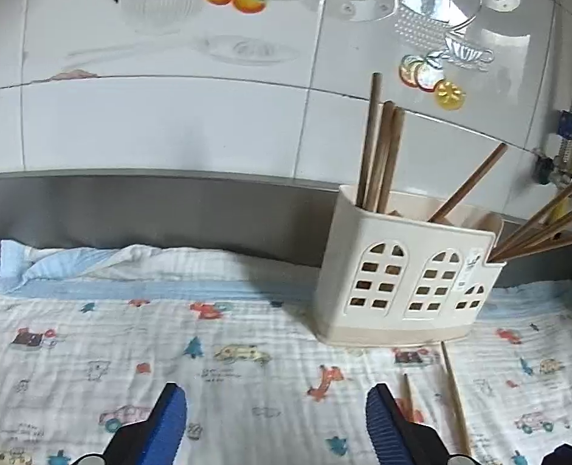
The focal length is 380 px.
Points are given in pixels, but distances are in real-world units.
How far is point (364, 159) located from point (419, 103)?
8.20 inches

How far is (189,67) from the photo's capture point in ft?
1.19

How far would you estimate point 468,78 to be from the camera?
0.41 m

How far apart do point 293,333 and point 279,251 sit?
11.6 centimetres

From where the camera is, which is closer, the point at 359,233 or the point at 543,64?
the point at 359,233

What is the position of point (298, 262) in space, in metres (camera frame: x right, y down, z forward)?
(0.015, 0.037, 0.456)

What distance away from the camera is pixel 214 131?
1.313ft

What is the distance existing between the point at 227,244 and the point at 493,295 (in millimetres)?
399

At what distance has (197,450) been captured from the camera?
224 mm

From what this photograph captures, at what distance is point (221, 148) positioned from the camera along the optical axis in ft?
1.34

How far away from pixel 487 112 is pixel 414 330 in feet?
1.01

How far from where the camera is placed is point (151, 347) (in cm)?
30.6

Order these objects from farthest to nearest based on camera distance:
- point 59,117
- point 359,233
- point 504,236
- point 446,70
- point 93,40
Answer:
point 504,236 > point 446,70 > point 59,117 > point 93,40 > point 359,233

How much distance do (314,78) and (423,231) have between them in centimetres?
20.8

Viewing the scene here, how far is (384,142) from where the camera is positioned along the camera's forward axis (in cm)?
24.1

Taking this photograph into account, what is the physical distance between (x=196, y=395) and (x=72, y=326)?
5.77 inches

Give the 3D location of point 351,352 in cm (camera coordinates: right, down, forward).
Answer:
(6.3, 11.4, 34.4)

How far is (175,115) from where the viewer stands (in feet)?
1.26

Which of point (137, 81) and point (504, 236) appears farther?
point (504, 236)

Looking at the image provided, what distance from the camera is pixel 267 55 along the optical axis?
372 mm

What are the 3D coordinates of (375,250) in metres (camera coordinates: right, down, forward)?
(0.075, 0.014, 0.309)

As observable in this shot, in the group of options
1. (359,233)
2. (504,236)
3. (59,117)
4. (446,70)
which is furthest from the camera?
(504,236)

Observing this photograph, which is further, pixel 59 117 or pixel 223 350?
pixel 59 117
